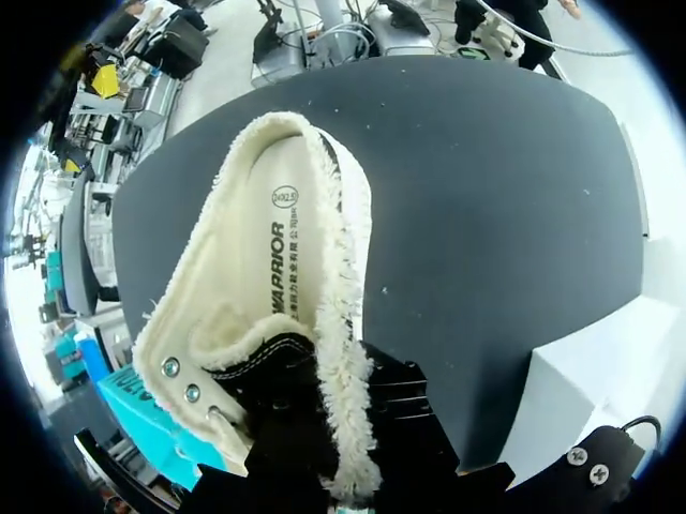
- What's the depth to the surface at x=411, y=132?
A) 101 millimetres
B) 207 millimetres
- B) 207 millimetres
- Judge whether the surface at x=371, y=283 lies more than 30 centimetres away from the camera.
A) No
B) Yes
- A) No
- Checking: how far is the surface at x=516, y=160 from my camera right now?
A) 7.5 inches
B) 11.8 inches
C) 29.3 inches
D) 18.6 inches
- A) 7.5 inches
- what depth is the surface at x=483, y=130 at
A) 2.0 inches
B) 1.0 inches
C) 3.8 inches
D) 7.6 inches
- D) 7.6 inches
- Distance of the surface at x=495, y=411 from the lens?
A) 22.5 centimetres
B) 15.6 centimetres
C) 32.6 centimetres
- A) 22.5 centimetres
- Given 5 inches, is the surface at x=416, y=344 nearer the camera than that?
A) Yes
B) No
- B) No
